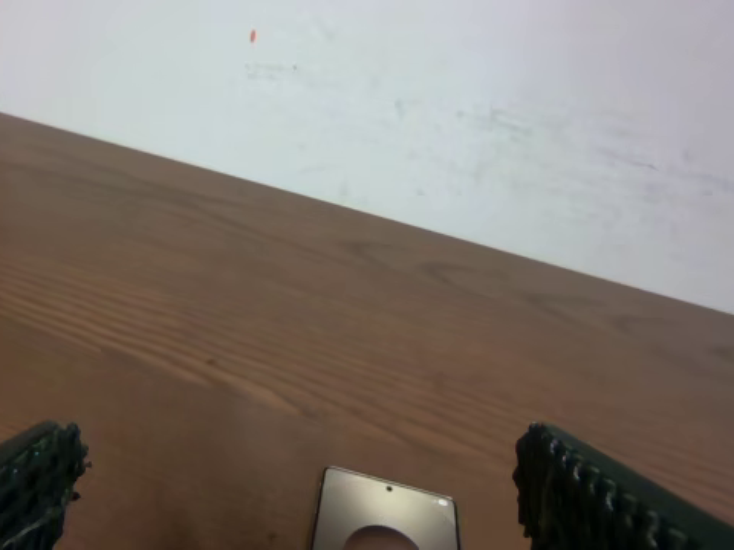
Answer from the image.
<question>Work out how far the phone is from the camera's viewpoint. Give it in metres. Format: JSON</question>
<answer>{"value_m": 0.264}</answer>
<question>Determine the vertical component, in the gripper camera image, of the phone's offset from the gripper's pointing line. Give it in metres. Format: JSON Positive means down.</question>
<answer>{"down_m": 0.158}</answer>
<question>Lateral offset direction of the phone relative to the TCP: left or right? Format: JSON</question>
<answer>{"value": "right"}</answer>
